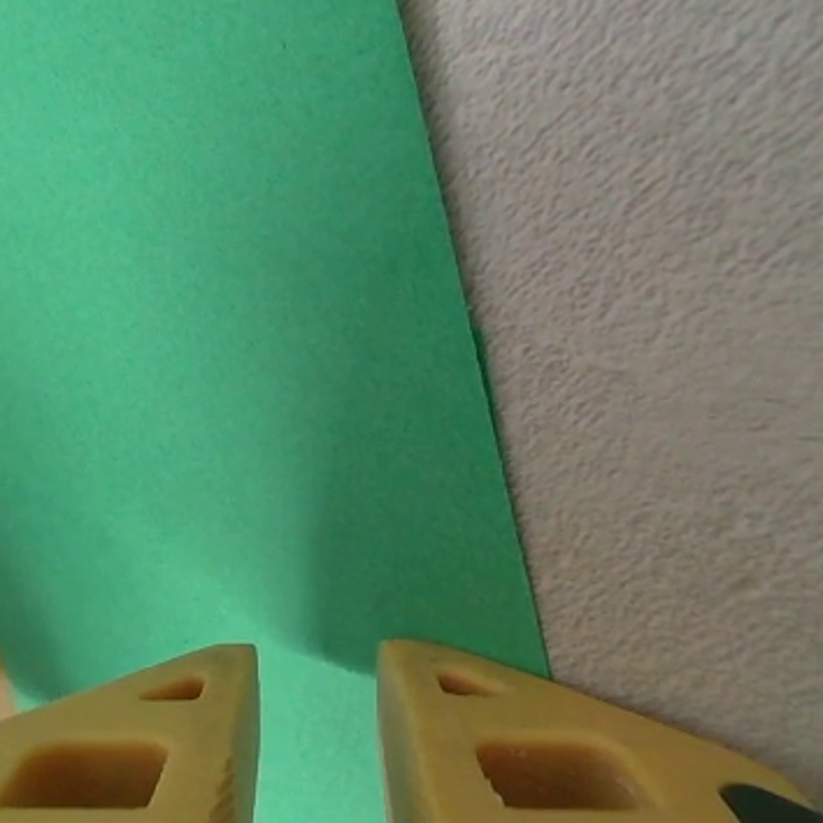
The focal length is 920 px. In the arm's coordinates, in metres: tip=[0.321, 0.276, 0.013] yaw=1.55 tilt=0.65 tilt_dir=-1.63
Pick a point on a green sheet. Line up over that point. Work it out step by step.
Green sheet: pixel (91, 31)
Spot straight below the gripper: (347, 662)
Error right in the picture ≈ -0.027 m
Error up in the picture ≈ 0.061 m
Picture right, in the arm's axes = (cos(yaw), sin(yaw)) = (cos(1.55), sin(1.55)) = (0.021, 1.000)
Picture up, in the arm's axes = (-sin(yaw), cos(yaw)) = (-1.000, 0.021)
Move = error right × picture right + error up × picture up = -0.027 × (0.021, 1.000) + 0.061 × (-1.000, 0.021) = (-0.062, -0.026) m
Target = tip + move = (0.321, 0.276) + (-0.062, -0.026) = (0.259, 0.250) m
Distance to move = √((-0.062)² + (-0.026)²) = 0.067 m
Lined up already (within 0.02 m)? 0.067 ≥ 0.02, so no
